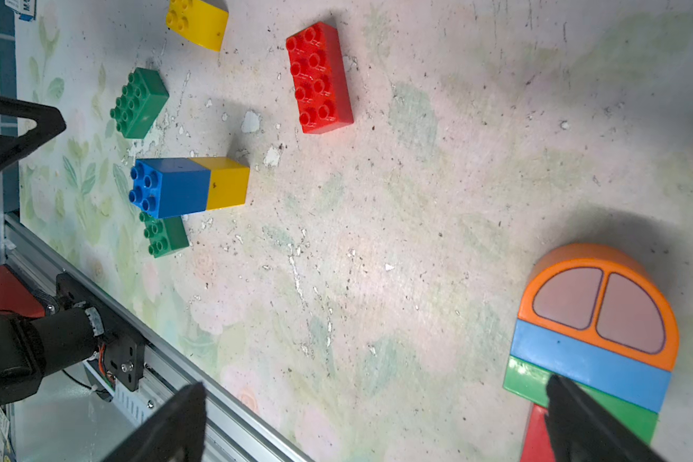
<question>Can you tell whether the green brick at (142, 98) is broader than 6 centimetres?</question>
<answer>No.</answer>
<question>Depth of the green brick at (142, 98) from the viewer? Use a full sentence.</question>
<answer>The estimated depth of the green brick at (142, 98) from the camera is 34.6 centimetres.</answer>
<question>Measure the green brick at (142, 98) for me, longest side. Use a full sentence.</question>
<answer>The true length of the green brick at (142, 98), not its pixel size, is 7.2 centimetres.</answer>
